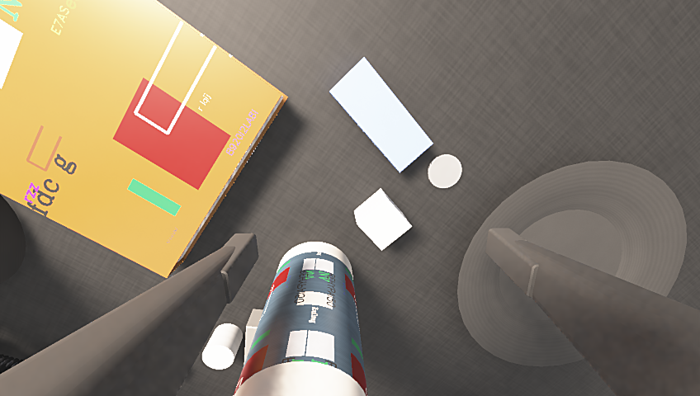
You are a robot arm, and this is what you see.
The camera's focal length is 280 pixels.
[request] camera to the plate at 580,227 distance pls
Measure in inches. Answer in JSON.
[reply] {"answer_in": 7.9}
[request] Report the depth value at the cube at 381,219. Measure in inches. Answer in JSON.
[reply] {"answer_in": 6.6}
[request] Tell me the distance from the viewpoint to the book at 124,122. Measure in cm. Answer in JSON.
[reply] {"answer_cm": 14.4}
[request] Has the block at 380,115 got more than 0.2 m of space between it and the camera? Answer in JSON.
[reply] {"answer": false}
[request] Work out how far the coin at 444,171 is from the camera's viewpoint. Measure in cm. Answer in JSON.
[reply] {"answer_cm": 18.3}
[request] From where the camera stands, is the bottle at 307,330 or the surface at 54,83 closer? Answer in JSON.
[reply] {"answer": "bottle at 307,330"}
